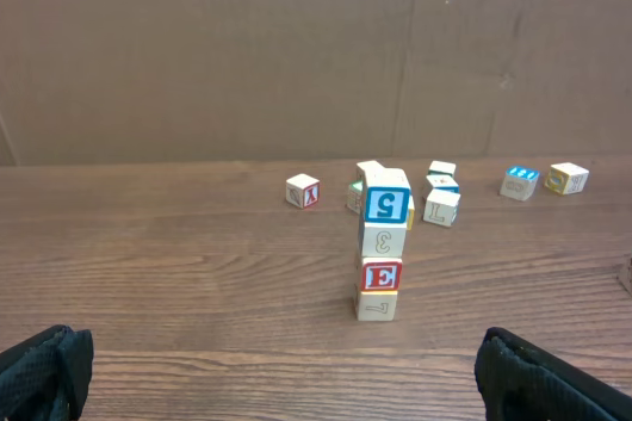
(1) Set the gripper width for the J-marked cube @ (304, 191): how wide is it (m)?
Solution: roughly 0.040m
